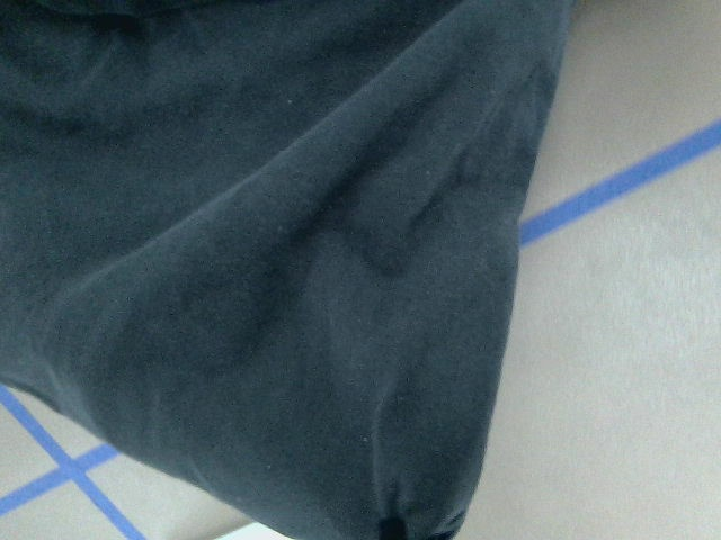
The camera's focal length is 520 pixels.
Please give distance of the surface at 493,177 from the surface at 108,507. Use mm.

roughly 275 mm

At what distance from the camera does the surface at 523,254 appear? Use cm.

Maybe 22.7 cm.

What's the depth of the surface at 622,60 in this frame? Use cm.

Close to 20.0 cm.

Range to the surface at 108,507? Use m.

Estimated at 0.294 m.

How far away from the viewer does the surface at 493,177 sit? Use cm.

21.4 cm or so.

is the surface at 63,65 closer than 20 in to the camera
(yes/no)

yes

